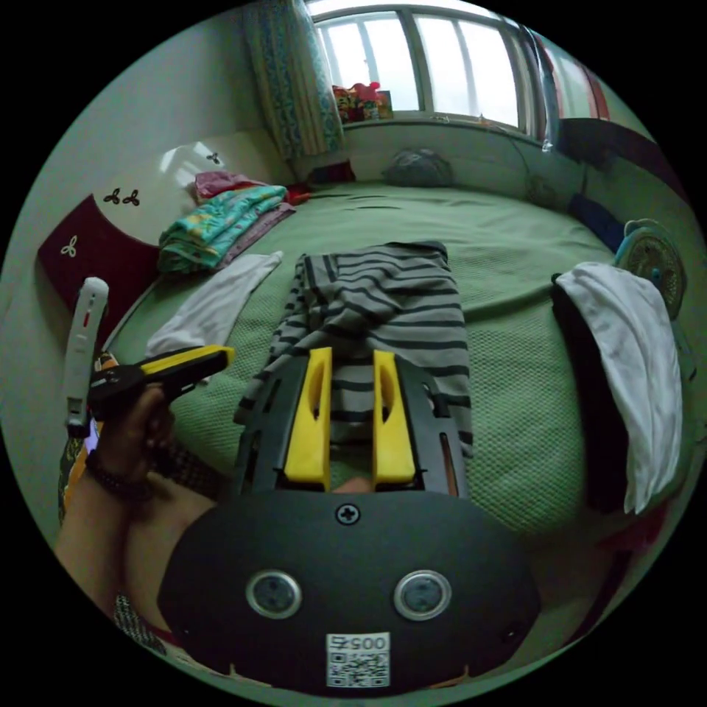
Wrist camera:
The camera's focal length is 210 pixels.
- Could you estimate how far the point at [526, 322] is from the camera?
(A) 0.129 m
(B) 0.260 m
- (B)
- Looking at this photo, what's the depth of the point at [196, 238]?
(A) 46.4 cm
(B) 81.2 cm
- (A)
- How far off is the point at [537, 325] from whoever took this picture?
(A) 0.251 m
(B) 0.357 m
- (A)
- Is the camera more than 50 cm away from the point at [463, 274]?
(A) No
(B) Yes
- (A)
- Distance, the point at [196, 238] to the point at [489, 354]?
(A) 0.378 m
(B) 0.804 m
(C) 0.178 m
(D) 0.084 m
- (B)
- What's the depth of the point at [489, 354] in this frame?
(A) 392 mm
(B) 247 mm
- (B)
